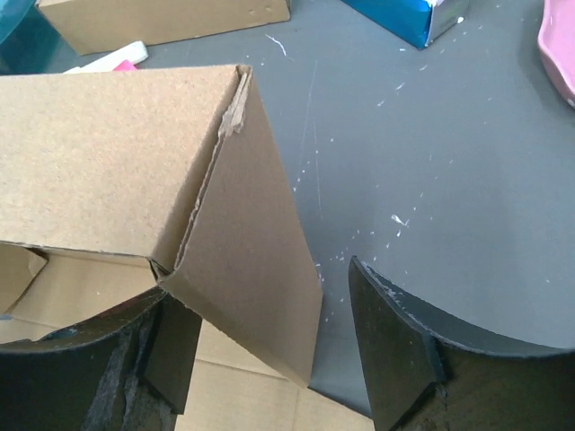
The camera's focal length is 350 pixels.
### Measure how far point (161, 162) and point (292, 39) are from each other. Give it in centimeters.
About 31.5 cm

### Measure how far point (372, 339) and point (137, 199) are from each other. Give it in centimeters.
About 8.3 cm

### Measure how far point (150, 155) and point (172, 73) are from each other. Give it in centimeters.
About 2.8 cm

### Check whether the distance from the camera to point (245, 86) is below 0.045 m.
No

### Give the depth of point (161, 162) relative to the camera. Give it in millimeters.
About 79 mm

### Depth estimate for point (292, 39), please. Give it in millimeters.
About 346 mm

